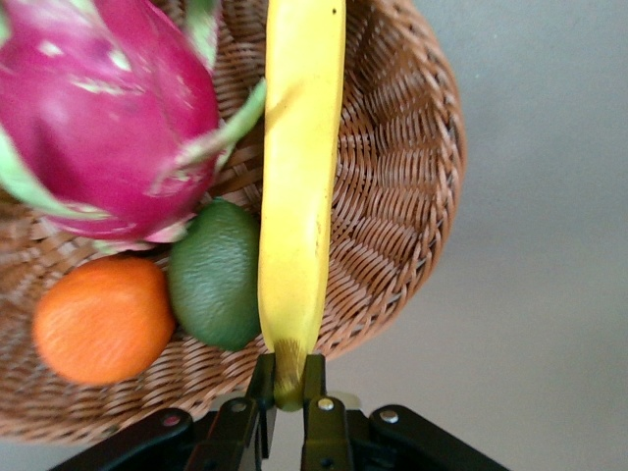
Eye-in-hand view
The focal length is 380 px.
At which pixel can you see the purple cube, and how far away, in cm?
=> not in the image
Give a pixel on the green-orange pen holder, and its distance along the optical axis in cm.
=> not in view
